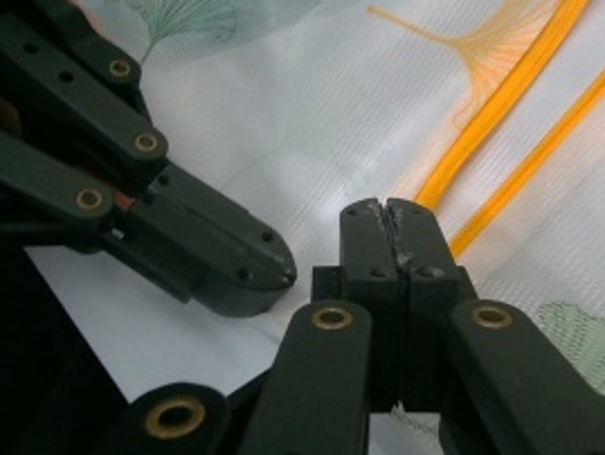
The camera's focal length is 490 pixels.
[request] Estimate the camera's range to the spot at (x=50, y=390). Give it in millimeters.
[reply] about 211 millimeters
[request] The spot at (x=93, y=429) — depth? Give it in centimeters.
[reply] about 19.3 centimeters
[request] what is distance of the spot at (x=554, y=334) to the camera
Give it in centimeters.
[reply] about 10.1 centimeters
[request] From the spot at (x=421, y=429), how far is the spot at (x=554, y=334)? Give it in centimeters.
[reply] about 3.5 centimeters
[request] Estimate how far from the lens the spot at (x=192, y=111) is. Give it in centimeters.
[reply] about 17.2 centimeters
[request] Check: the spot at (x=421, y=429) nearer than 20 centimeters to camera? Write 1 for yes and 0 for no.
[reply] 1
